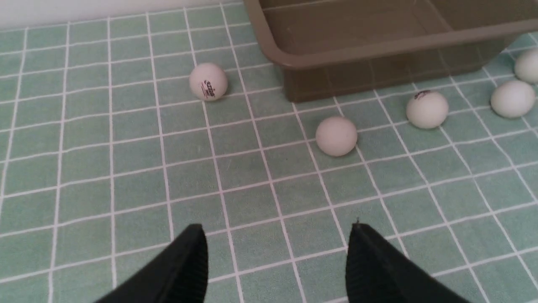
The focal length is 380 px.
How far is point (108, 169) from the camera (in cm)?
36.2
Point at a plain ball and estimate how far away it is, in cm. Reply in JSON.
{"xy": [337, 136], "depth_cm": 35.5}
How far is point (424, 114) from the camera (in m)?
0.379
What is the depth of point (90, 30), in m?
0.472
